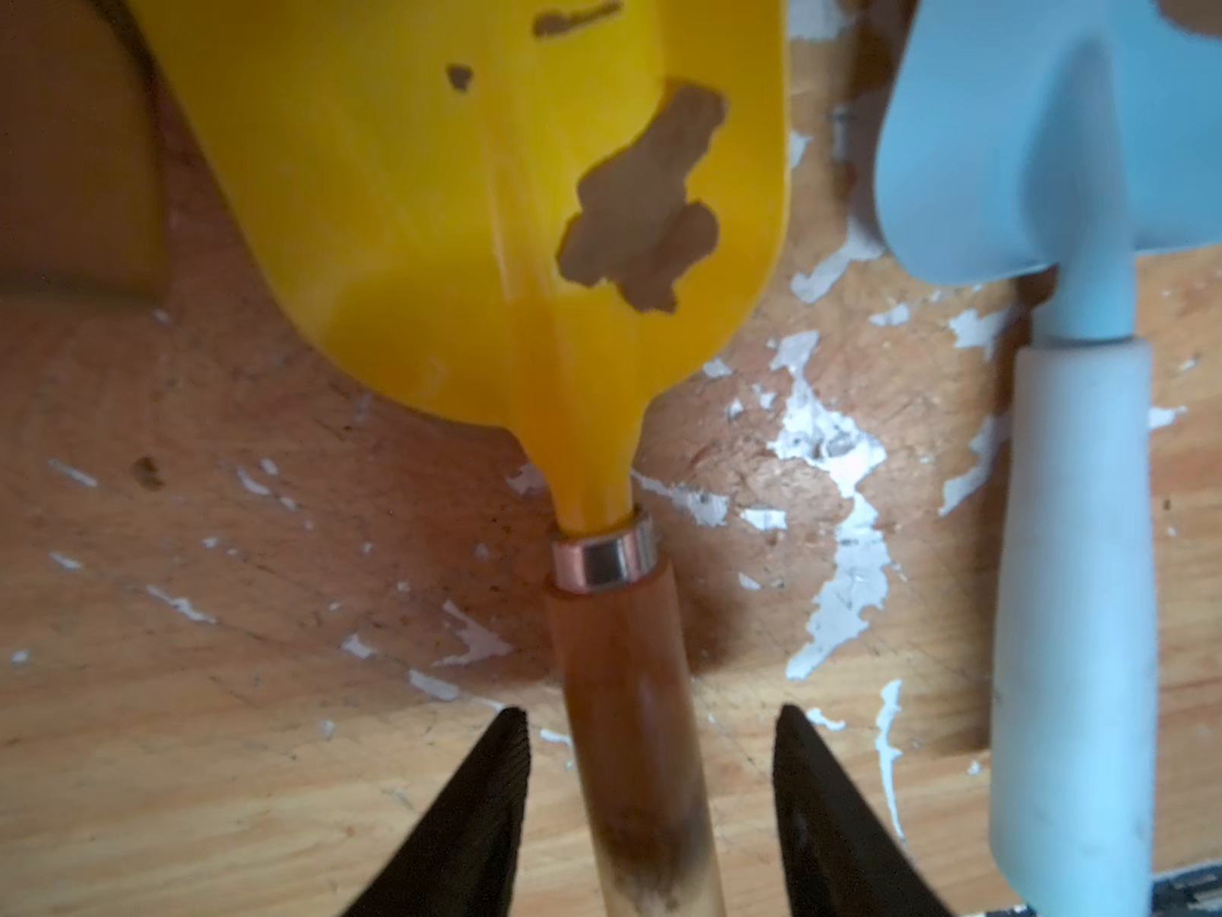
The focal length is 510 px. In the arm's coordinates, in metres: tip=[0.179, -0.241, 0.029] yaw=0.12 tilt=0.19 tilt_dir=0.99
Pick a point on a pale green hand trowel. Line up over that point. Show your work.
Pale green hand trowel: pixel (1094, 131)
Going straight down, the gripper lands at: (642, 734)
Offset right in the image ≈ 0.067 m
Offset up in the image ≈ 0.095 m
Image right, in the arm's axes = (cos(yaw), sin(yaw)) = (cos(0.12), sin(0.12)) = (0.993, 0.120)
Image up, in the arm's axes = (-sin(yaw), cos(yaw)) = (-0.120, 0.993)
Move = offset right * image right + offset up * image up = 0.067 * (0.993, 0.120) + 0.095 * (-0.120, 0.993) = (0.055, 0.102) m
Target = tip + move = (0.179, -0.241) + (0.055, 0.102) = (0.234, -0.139) m
Length of the move = sqrt(0.055^2 + 0.102^2) = 0.116 m
Lined up already (within 0.02 m)? 0.116 >= 0.02, so no
